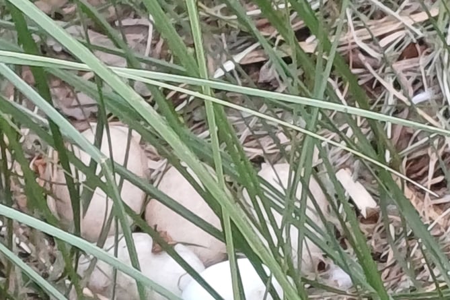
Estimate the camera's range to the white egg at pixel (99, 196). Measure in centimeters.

53.8

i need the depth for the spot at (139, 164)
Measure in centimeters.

55.2

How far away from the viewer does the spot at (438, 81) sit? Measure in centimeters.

60.1

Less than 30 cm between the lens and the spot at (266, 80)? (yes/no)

no

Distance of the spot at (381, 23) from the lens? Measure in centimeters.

62.8

